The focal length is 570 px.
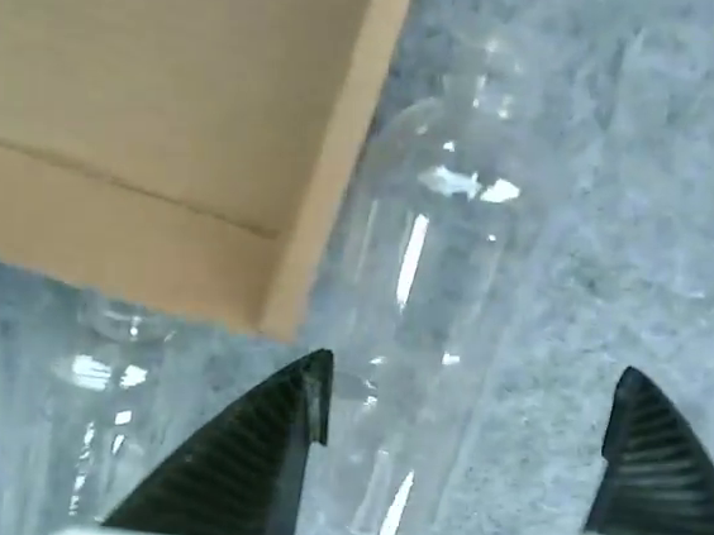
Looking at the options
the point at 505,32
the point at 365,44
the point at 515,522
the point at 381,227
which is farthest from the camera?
the point at 515,522

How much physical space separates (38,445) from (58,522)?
0.03 m

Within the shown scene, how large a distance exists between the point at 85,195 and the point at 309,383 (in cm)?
6.3

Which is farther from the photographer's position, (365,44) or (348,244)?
(348,244)

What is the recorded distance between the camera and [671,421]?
9.4 centimetres

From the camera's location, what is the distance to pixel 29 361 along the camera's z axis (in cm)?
16.2

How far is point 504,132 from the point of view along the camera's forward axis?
125mm

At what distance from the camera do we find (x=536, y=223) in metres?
0.13

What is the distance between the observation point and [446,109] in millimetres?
124

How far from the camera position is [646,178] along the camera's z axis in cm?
12.7

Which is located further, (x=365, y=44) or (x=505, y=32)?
(x=505, y=32)

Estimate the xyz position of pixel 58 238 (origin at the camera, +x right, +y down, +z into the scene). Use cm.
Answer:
(-5.7, -0.6, 11.2)

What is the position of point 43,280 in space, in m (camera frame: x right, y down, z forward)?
(-0.080, 0.003, 0.151)

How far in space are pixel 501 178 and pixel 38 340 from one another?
0.13m

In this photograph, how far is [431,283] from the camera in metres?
0.14

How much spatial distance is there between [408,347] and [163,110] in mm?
83

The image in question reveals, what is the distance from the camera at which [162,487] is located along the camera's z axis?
0.284ft

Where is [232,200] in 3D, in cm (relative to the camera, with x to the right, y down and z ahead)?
(-2.9, -1.6, 13.5)

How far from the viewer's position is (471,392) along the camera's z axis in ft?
0.51

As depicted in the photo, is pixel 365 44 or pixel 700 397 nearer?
pixel 365 44

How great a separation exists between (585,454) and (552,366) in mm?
33

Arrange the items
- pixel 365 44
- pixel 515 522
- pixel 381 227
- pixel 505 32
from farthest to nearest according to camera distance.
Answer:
pixel 515 522, pixel 381 227, pixel 505 32, pixel 365 44
